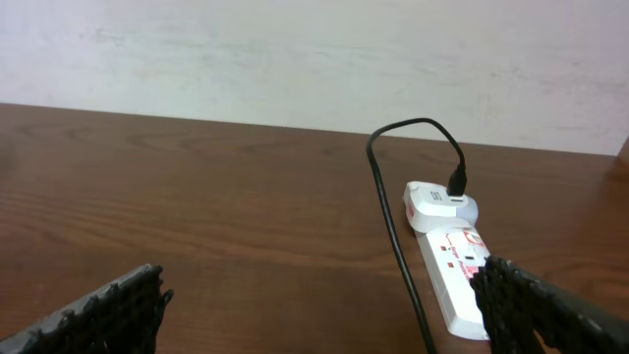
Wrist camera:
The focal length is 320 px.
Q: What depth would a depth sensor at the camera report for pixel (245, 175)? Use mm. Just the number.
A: 458
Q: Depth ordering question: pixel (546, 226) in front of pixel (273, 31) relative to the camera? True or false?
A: true
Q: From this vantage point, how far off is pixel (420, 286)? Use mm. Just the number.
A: 305
